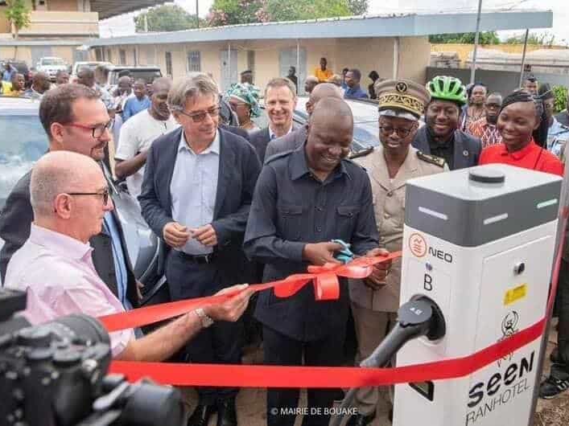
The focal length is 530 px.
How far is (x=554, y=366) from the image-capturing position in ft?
11.9

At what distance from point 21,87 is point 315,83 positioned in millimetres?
7092

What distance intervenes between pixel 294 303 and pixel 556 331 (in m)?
2.58

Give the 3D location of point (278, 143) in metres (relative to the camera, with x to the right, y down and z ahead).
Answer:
(-0.04, -0.47, 3.58)

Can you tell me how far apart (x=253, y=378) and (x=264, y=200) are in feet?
3.15

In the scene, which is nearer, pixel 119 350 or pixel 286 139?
pixel 119 350

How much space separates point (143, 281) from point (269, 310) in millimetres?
1134

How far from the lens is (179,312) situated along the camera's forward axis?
2118mm

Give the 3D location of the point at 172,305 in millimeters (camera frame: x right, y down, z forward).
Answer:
(-462, 381, 2192)

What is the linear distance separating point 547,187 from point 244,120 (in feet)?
12.6

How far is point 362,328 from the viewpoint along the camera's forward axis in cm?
314

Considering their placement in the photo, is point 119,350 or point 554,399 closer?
point 119,350

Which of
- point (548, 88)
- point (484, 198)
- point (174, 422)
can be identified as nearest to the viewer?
point (174, 422)

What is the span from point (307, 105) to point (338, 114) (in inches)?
96.4

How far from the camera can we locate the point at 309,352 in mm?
2764

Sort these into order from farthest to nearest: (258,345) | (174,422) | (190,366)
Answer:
(258,345), (190,366), (174,422)

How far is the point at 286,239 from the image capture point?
2.59 metres

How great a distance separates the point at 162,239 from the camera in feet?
10.3

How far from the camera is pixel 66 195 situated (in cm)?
190

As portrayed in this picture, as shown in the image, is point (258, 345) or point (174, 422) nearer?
point (174, 422)

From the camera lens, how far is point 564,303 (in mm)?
3503

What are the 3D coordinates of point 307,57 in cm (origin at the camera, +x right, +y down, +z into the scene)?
(80, -532, 1816)

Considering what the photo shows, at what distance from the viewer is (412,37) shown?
16.2 metres
